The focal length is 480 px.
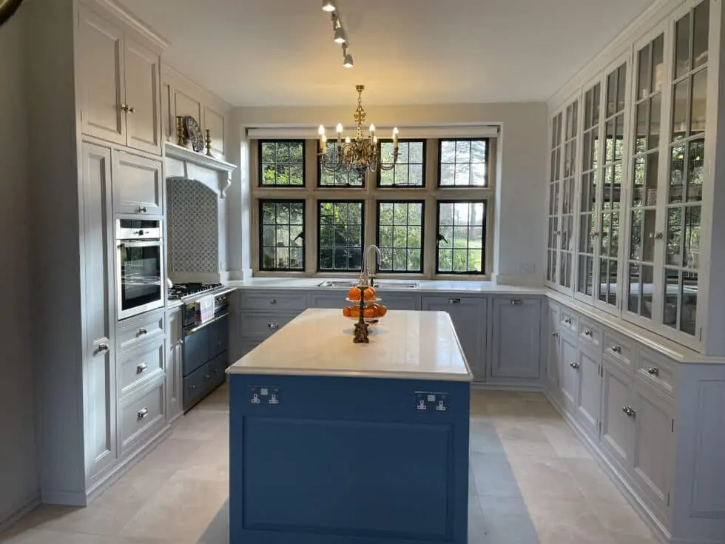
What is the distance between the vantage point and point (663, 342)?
2439 millimetres

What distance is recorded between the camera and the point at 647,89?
2.73 meters

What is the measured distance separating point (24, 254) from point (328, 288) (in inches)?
102

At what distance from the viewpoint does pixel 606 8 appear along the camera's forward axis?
2.69 m

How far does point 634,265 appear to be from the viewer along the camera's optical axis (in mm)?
2828

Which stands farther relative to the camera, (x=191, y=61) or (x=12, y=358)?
(x=191, y=61)

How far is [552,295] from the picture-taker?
13.9 ft

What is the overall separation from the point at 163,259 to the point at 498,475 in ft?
8.60

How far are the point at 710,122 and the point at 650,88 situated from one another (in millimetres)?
665

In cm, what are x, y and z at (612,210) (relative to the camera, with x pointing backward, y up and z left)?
(-315, 40, -162)

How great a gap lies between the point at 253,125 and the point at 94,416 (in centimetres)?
339

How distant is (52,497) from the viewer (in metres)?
2.62

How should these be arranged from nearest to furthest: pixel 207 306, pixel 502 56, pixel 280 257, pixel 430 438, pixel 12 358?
pixel 430 438 → pixel 12 358 → pixel 502 56 → pixel 207 306 → pixel 280 257

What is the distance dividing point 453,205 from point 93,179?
3578 millimetres

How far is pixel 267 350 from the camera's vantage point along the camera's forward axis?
2326 millimetres

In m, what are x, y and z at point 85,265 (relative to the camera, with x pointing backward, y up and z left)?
(-2.55, 0.04, 1.46)

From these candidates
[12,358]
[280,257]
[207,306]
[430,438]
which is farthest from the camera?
[280,257]

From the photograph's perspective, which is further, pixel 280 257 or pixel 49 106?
pixel 280 257

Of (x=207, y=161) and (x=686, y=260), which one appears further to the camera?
(x=207, y=161)

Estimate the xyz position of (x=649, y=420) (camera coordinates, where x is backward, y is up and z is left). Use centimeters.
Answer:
(-251, -77, -149)

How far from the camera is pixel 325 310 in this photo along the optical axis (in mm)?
3486

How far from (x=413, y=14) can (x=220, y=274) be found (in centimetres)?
308

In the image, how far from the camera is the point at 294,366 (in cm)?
206
